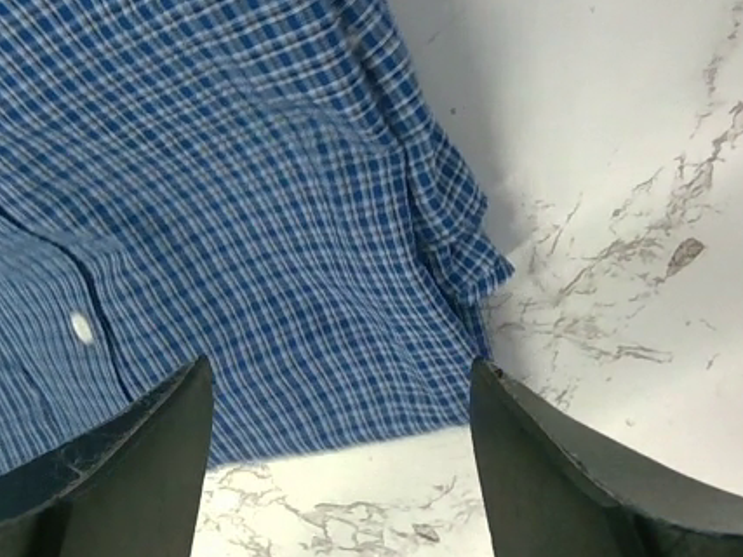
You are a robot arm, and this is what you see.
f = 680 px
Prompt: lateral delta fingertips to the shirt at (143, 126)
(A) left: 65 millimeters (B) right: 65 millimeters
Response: (A) left: 65 millimeters

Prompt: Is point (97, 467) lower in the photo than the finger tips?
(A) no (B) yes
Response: (B) yes

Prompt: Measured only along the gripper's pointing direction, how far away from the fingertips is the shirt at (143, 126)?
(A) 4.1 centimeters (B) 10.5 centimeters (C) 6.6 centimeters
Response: (B) 10.5 centimeters

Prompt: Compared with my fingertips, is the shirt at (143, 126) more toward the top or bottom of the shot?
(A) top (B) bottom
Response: (A) top

